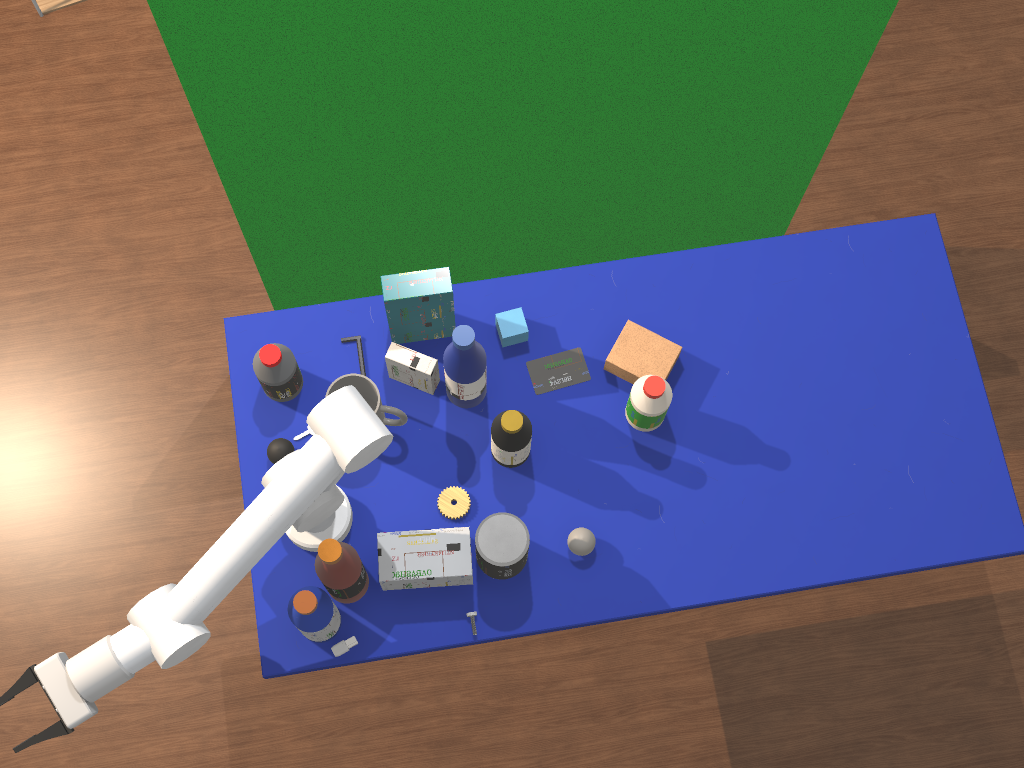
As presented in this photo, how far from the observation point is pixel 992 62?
3.275 meters

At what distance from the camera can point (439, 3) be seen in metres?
1.995

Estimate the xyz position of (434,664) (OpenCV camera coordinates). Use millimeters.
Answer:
(-158, 571, 2822)

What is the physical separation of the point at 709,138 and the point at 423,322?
81.7cm

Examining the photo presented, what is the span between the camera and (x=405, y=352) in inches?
77.50

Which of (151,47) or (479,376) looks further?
(151,47)

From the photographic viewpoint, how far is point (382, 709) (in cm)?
279.2

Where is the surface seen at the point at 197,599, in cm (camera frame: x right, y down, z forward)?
(-40.3, 27.6, 177.8)

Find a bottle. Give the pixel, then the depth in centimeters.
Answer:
(341, 571), 179.3 centimeters

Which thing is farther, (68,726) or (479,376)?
(479,376)

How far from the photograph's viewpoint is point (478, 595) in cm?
195.7

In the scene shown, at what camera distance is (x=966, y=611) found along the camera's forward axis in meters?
2.871

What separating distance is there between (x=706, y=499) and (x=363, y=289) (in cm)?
117.9

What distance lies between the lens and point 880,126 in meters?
3.218

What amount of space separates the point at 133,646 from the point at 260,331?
1.701 feet

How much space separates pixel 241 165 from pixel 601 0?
2.264ft

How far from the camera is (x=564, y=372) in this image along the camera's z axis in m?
2.061

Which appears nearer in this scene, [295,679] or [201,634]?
[201,634]
